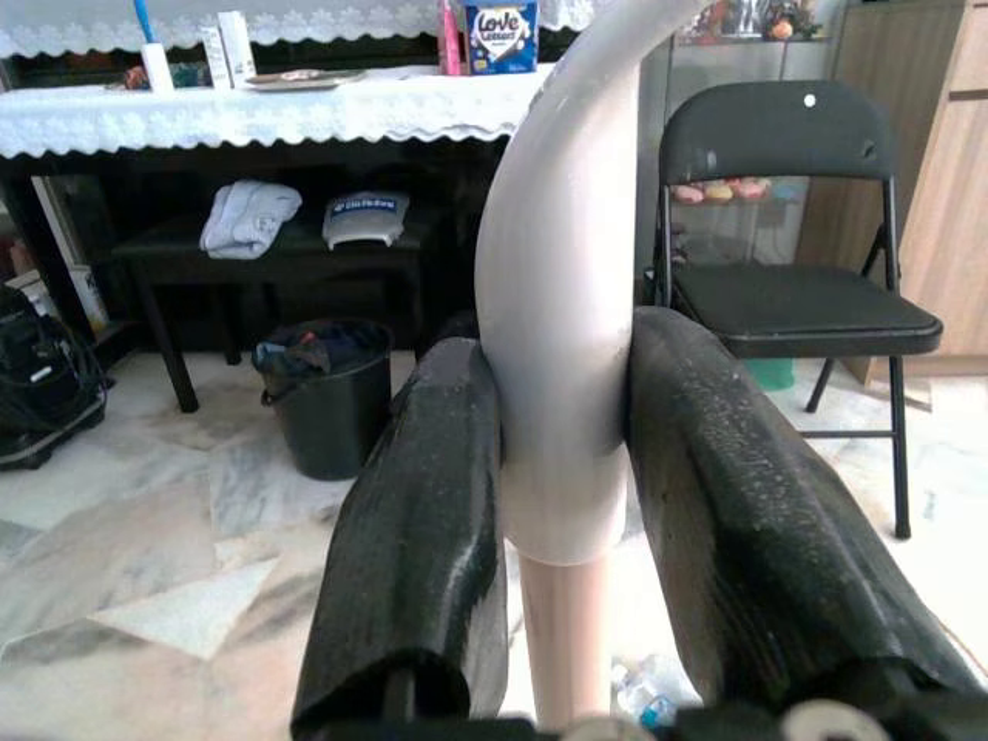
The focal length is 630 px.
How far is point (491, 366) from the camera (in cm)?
9.1
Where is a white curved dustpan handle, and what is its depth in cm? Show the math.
Position in the image: (553, 281)
Edge pixels: (477, 259), (631, 282)
Size in the image = √((631 - 477)² + (282 - 259)²) = 156 px
Real size ≈ 2.1 cm
Distance from the camera = focal length × real size / size in the image = 630 × 2.1 / 156 = 8.5 cm
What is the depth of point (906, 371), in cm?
150.2
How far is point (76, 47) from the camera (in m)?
1.380
